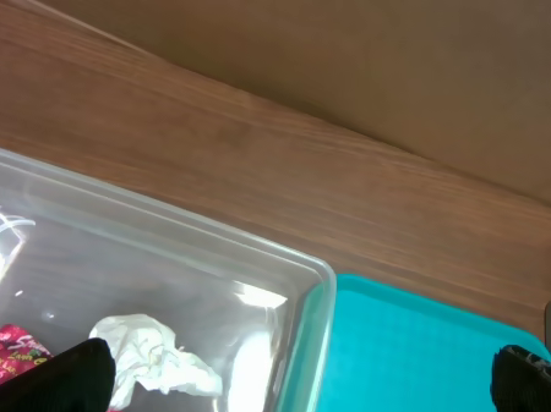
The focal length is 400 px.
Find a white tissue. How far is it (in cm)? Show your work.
Position in the image: (152, 364)
Endpoints: (149, 317), (160, 391)
Span in pixels = √((160 - 149)² + (391 - 317)²) = 75 px
Actual span ≈ 5.9 cm
Distance = focal length × actual span / span in pixels = 400 × 5.9 / 75 = 31.5 cm
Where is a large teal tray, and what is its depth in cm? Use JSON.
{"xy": [414, 349], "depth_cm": 42.6}
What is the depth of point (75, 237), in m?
0.372
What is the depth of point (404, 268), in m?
0.464
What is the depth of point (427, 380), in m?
0.417
